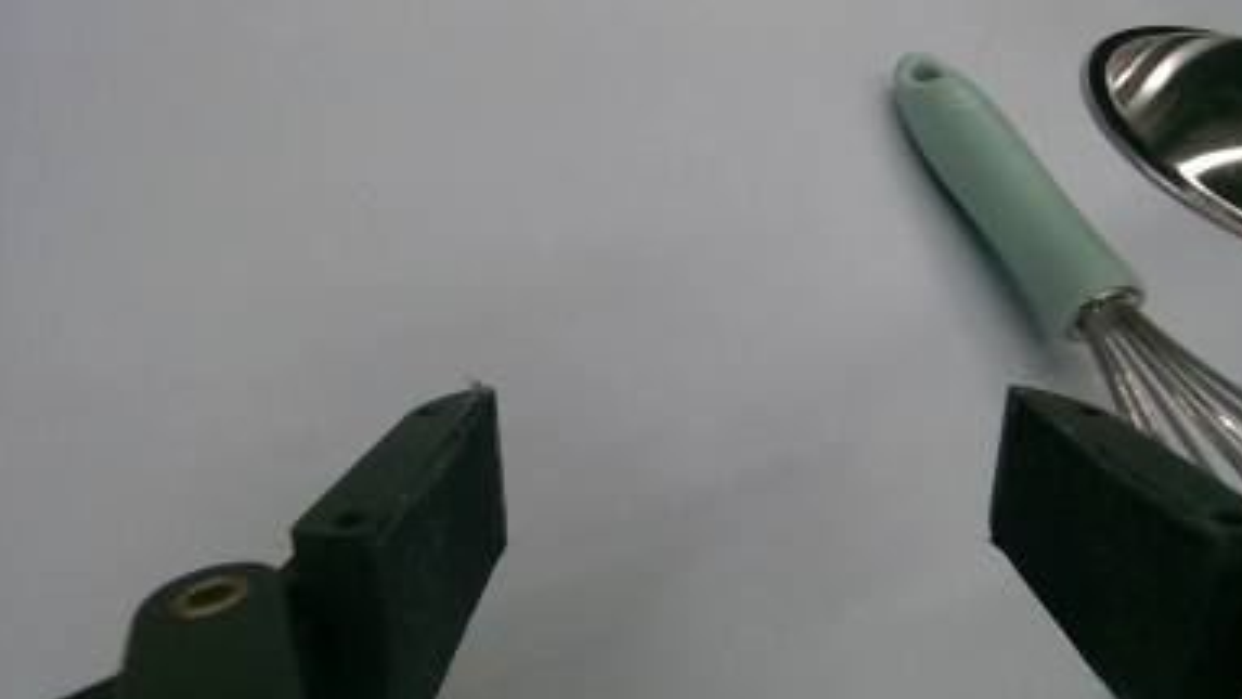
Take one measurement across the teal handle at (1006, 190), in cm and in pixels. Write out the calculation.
True size ~ 2.2 cm
Edge pixels: (972, 219), (1038, 165)
Size in pixels = sqrt((1038 - 972)**2 + (219 - 165)**2) = 85 px
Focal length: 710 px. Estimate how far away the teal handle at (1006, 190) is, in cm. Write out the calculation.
Depth = focal length * true size / size in pixels = 710 * 2.2 / 85 = 18.4 cm
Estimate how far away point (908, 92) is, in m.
0.231
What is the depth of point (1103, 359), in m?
0.167
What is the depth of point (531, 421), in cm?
15.8
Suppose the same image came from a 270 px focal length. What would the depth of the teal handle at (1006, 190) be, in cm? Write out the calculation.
Depth = focal length * true size / size in pixels = 270 * 2.2 / 85 = 7.0 cm
